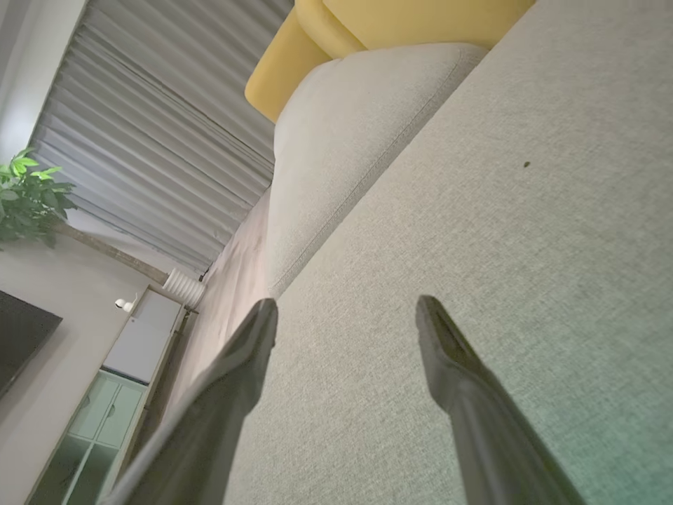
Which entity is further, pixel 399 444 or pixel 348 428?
pixel 348 428

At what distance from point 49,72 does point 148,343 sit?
256.5cm

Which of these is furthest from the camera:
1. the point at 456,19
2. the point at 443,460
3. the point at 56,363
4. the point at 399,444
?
the point at 56,363

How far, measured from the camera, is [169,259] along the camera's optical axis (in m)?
3.941

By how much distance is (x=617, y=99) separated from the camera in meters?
0.177

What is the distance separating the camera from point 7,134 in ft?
10.560

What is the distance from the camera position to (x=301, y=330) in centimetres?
31.0

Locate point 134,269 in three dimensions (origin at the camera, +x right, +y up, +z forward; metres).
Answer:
(-1.955, -0.169, 3.347)

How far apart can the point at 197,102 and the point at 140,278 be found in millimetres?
1776

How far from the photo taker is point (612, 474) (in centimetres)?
10.0

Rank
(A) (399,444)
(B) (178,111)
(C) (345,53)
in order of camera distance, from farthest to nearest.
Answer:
(B) (178,111)
(C) (345,53)
(A) (399,444)

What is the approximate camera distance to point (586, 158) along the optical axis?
0.171 m

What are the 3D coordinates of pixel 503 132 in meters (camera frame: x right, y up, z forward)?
(0.114, 0.082, 0.239)

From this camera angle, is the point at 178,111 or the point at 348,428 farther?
the point at 178,111

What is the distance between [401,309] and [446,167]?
0.124 metres

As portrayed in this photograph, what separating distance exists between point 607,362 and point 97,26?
13.455ft

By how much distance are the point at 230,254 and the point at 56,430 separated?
6.034 ft

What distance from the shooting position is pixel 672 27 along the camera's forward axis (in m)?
0.175

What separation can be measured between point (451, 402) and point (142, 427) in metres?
2.986

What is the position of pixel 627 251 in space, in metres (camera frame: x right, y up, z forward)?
(0.115, 0.001, 0.133)

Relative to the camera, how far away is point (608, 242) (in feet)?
0.459

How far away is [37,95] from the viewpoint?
3128 millimetres

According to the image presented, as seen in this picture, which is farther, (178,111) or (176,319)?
(178,111)
